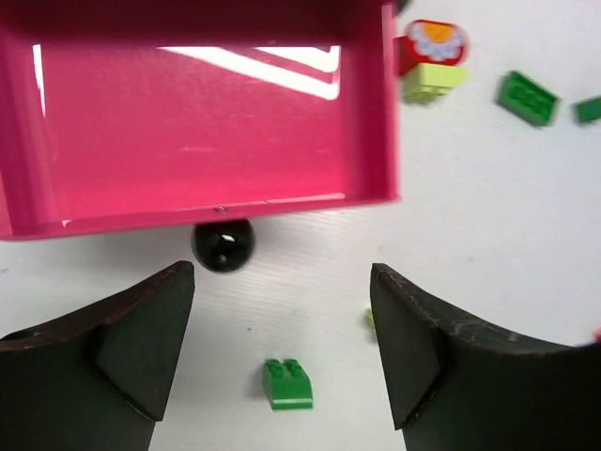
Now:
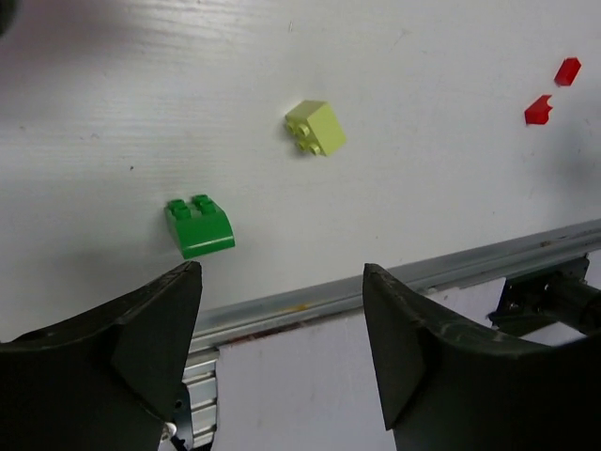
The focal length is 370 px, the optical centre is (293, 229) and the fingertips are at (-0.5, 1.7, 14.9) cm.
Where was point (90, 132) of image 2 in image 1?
[228, 300]
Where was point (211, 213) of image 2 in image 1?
[298, 377]
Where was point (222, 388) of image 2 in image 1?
out of view
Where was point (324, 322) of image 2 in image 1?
out of view
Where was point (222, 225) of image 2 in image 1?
[305, 388]
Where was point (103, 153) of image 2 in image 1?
[233, 316]
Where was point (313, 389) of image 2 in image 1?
out of view
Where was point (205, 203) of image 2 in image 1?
[295, 367]
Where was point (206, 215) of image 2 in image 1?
[294, 377]
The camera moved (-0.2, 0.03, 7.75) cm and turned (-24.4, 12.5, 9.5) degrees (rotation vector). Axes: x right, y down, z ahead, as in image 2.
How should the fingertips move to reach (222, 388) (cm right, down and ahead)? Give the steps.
Match in image 1: out of view, so can't triangulate
Depth by eye ≈ 31.5 cm
Right of the camera ≈ -6.1 cm
Down from the camera ≈ 13.7 cm
From the fingertips = (right, down, depth) − fingertips = (-6.1, 13.7, 31.5) − (-0.5, 1.7, 14.9) = (-5.6, 12.0, 16.6) cm
Between the fingers? no
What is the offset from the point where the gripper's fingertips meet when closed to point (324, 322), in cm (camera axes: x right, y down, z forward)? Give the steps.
Match in image 1: out of view, so can't triangulate
Depth by eye ≈ 34.7 cm
Right of the camera = (x − centre x) × depth / focal length = (324 − 293) × 34.7 / 370 = 2.9 cm
Down from the camera = (y − centre y) × depth / focal length = (322 − 229) × 34.7 / 370 = 8.7 cm
From the fingertips = (right, down, depth) − fingertips = (2.9, 8.7, 34.7) − (-0.5, 1.7, 14.9) = (3.4, 7.0, 19.8) cm
Between the fingers? no
